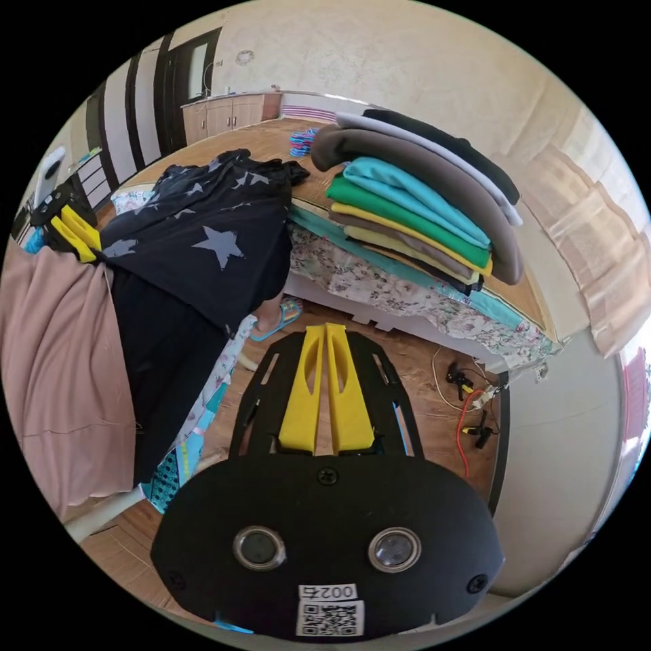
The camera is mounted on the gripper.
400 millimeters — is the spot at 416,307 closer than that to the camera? No
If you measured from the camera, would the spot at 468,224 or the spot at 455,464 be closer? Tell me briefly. Should be the spot at 468,224.
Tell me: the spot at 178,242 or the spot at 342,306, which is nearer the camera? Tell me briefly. The spot at 178,242 is closer to the camera.
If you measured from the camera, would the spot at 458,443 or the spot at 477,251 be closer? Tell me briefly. The nearer one is the spot at 477,251.
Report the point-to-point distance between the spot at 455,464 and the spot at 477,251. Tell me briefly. ~1627 millimeters
